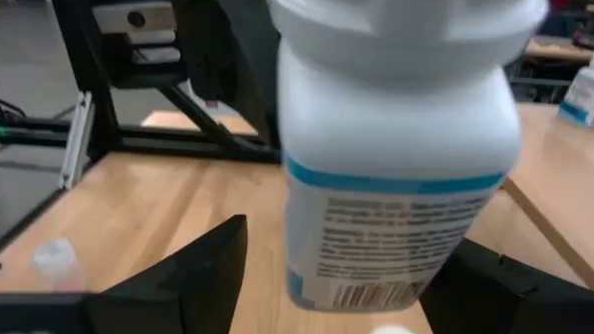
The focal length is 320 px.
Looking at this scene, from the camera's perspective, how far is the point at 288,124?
49mm

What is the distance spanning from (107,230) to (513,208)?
577mm

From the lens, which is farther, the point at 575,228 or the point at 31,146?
the point at 31,146

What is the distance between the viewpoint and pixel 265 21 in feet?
0.28

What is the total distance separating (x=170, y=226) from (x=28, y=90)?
339.3cm

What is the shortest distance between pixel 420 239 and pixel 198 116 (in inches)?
19.54

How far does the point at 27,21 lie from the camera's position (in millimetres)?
4825

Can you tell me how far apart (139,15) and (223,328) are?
0.12 m

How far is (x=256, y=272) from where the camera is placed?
0.36 metres

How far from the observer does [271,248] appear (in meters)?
0.39

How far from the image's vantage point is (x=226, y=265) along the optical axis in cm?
8.1

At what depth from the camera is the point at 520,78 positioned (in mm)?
2775

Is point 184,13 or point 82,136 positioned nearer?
point 184,13

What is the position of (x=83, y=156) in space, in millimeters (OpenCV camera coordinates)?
(-333, -17, 490)

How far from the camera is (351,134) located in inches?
1.84

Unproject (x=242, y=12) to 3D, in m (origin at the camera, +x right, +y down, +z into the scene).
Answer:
(-0.015, -0.042, 0.088)

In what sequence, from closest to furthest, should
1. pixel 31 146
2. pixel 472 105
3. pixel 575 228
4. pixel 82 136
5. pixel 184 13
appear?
pixel 472 105
pixel 184 13
pixel 575 228
pixel 82 136
pixel 31 146

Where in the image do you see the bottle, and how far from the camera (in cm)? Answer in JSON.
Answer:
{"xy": [400, 179], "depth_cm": 5.0}
